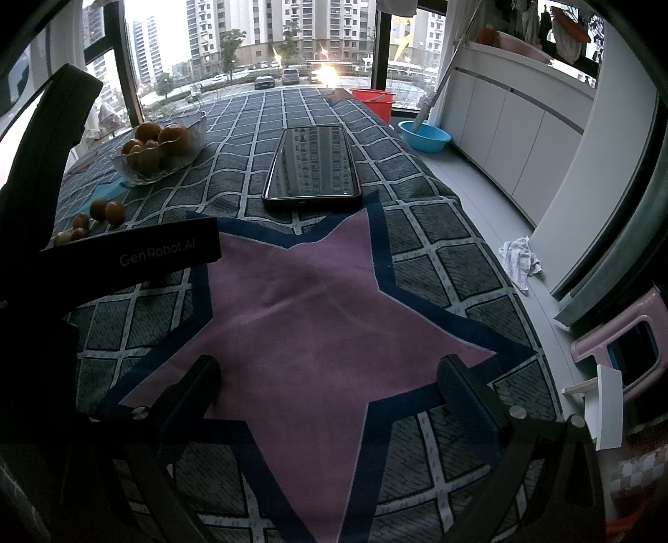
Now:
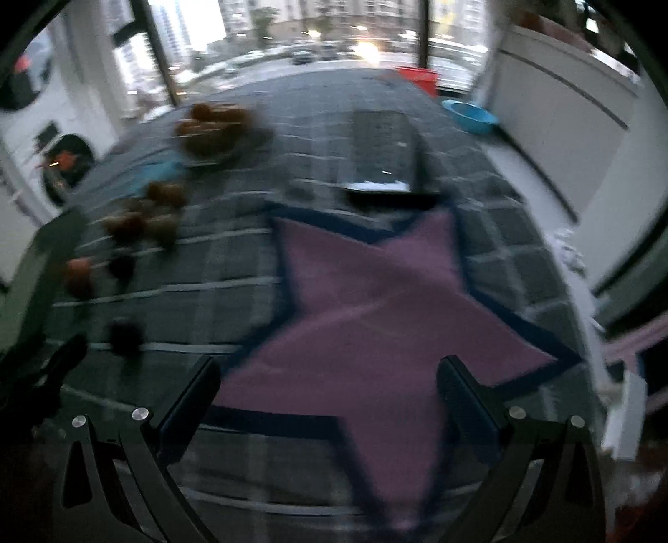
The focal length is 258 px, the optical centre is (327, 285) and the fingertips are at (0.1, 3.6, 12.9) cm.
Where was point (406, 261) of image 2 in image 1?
[320, 262]
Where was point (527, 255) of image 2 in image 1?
[459, 249]
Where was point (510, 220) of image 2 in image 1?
[439, 217]
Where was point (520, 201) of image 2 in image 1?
[454, 199]
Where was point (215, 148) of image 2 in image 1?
[154, 166]
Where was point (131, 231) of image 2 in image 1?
[75, 246]
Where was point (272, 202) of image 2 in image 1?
[195, 214]
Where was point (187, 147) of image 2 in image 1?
[130, 166]
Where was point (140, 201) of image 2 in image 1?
[86, 218]
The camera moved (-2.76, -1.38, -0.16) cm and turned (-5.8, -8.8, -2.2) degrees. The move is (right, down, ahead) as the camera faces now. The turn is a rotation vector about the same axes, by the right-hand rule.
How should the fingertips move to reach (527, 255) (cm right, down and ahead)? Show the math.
Match in image 1: (459, 249)
Lens distortion: too large to triangulate
Depth ≈ 13.5 cm
Right of the camera ≈ 13.6 cm
Down from the camera ≈ -2.1 cm
Offset = (right, down, depth) - fingertips = (13.6, -2.1, 13.5) - (0.1, 3.6, 12.9) = (13.5, -5.7, 0.6) cm
Would closing now pinch that exact spot? no
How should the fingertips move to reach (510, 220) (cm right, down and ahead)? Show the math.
Match in image 1: (439, 217)
Lens distortion: too large to triangulate
Depth ≈ 15.1 cm
Right of the camera ≈ 13.6 cm
Down from the camera ≈ -4.9 cm
Offset = (right, down, depth) - fingertips = (13.6, -4.9, 15.1) - (0.1, 3.6, 12.9) = (13.5, -8.5, 2.2) cm
Would closing now pinch that exact spot? no
